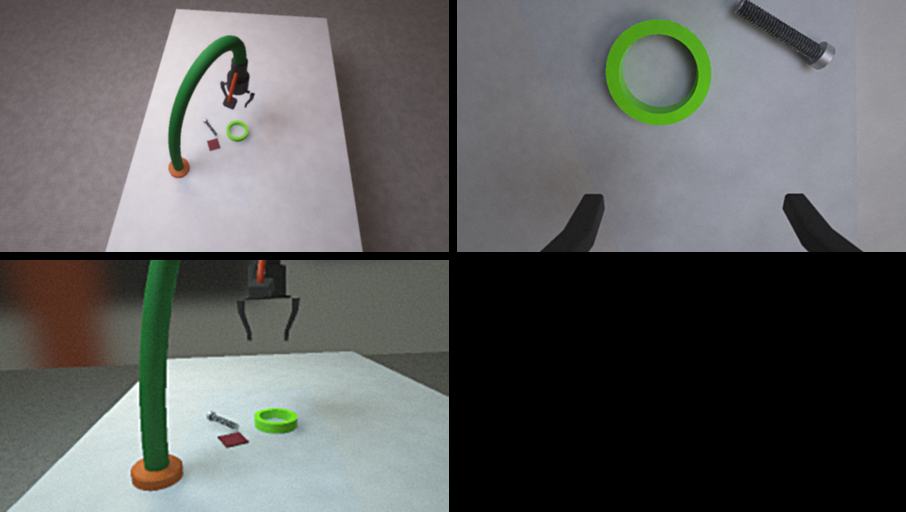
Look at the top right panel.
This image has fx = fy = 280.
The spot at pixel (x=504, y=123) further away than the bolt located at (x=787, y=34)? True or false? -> True
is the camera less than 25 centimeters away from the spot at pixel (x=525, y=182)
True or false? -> False
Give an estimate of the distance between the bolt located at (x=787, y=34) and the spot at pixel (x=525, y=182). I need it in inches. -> 13.1 inches
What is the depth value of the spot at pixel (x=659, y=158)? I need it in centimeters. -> 32.8 centimeters
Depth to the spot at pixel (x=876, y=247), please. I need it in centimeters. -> 38.5 centimeters
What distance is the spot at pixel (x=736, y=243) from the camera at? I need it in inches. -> 14.8 inches
